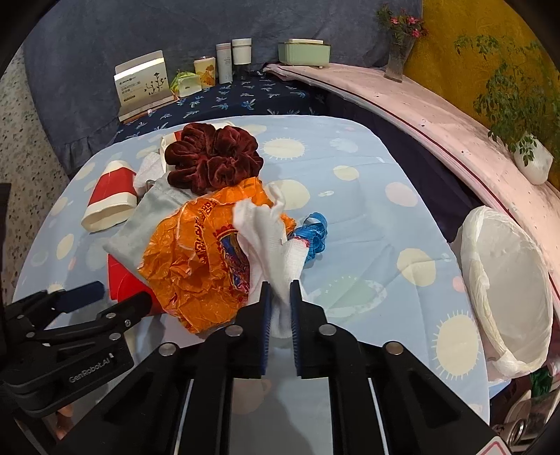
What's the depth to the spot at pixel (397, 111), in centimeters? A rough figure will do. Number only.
37
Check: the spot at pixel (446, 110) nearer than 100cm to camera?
yes
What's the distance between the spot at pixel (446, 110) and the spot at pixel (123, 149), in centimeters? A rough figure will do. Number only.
99
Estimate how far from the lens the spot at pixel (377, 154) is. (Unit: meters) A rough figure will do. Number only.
0.31
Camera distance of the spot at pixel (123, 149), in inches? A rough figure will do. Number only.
14
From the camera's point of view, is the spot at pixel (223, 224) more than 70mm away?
yes
